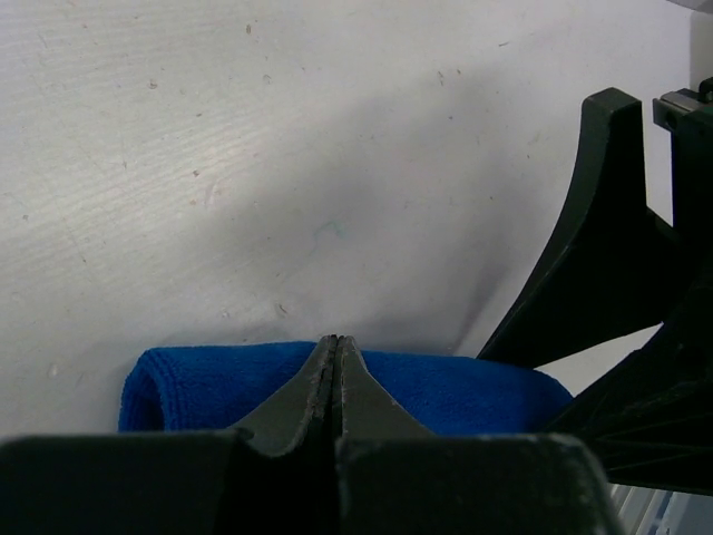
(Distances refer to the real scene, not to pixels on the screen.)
The direct distance between the spot at [682, 516] and the spot at [651, 407] works out to 326 millimetres.
From the lens, the spot at [251, 25] is about 162 millimetres away.
Between the spot at [197, 258] and the spot at [651, 407], the nearer to the camera turns out to be the spot at [651, 407].
In this image, the spot at [682, 516] is behind the spot at [416, 74] by roughly 132 millimetres.
From where the picture was taken, the spot at [494, 394] is about 158 millimetres away.
In camera coordinates, the spot at [242, 67] has a depth of 159 millimetres.
